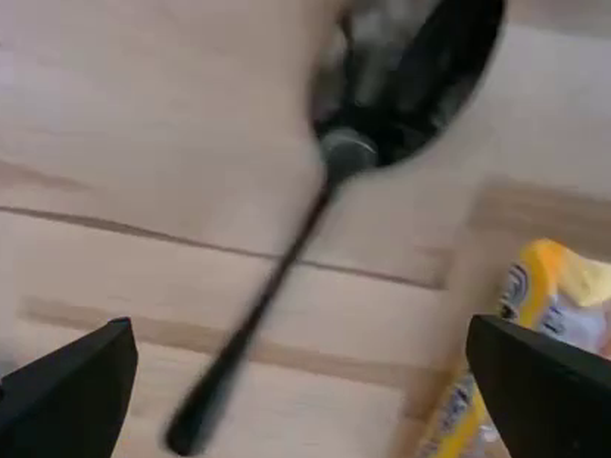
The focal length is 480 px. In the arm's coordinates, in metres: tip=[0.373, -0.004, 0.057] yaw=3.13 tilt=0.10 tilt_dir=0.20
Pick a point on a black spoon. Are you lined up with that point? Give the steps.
Black spoon: pixel (308, 221)
Where the gripper would land: (317, 247)
Offset right in the picture ≈ -0.004 m
Offset up in the picture ≈ 0.010 m
Picture right, in the arm's axes = (cos(yaw), sin(yaw)) = (cos(3.13), sin(3.13)) = (-1.000, 0.012)
Picture up, in the arm's axes = (-sin(yaw), cos(yaw)) = (-0.012, -1.000)
Move = offset right · picture right + offset up · picture up = -0.004 · (-1.000, 0.012) + 0.010 · (-0.012, -1.000) = (0.004, -0.010) m
Target = tip + move = (0.373, -0.004) + (0.004, -0.010) = (0.377, -0.014) m
Length of the move = √(0.004² + (-0.010)²) = 0.011 m
Lined up (within 0.02 m)? 0.011 < 0.02, so yes
